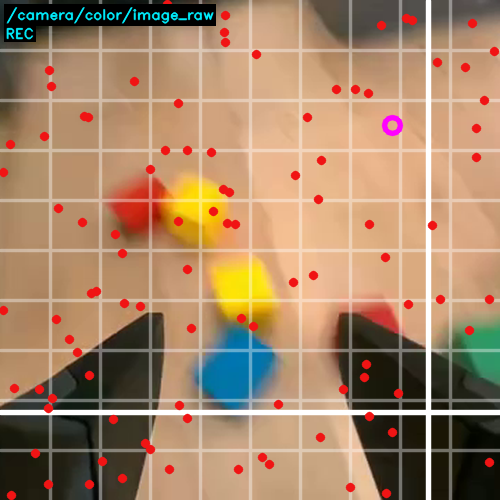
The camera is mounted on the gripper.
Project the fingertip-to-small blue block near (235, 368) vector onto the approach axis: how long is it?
I'd say 10.1 centimeters.

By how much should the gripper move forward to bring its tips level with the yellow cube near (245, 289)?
The yellow cube near (245, 289) is 13.0 centimeters ahead.

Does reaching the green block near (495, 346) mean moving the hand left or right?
Right!

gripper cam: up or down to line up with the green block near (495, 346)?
Down from the camera's view.

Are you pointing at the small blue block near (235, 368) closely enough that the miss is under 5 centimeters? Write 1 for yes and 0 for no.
0

